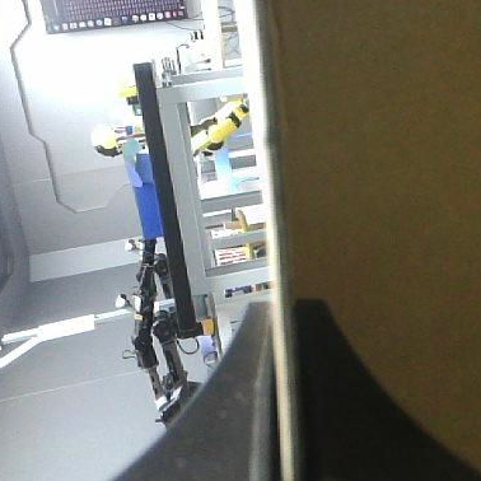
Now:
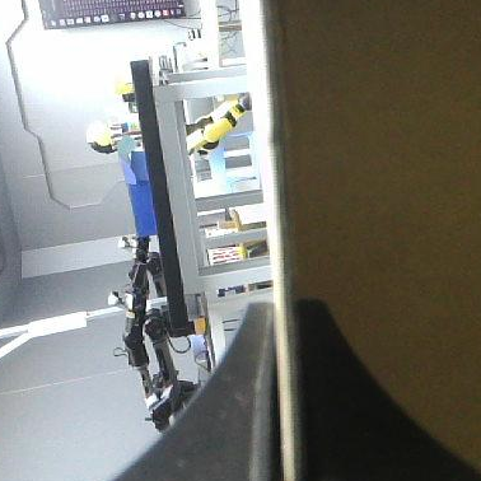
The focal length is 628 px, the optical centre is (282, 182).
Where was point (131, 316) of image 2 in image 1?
[139, 318]
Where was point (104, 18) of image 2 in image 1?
[107, 21]
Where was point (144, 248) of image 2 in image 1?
[151, 250]
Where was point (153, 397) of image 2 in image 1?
[163, 399]
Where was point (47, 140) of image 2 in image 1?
[53, 144]
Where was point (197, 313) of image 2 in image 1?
[205, 314]
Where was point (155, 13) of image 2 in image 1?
[158, 15]
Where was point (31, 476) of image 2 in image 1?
[43, 479]
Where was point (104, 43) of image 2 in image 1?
[107, 46]
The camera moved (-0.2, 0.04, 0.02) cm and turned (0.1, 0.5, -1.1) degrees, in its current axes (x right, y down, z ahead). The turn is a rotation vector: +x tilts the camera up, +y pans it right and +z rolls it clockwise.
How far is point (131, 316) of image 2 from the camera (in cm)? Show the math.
In image 1: (139, 318)
Lens distortion: small
Corrected for the turn = (139, 318) rotated by (-0.1, -0.5, 1.1) degrees = (131, 317)
Shift in y = 317 − 316 = 1 px, too small to triangulate
Depth ≈ 210.8 cm
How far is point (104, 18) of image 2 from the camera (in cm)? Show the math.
In image 1: (107, 21)
Lens distortion: small
Corrected for the turn = (107, 21) rotated by (-0.1, -0.5, 1.1) degrees = (104, 18)
Shift in x = 104 − 104 = 0 px, too small to triangulate
Depth ≈ 465.0 cm
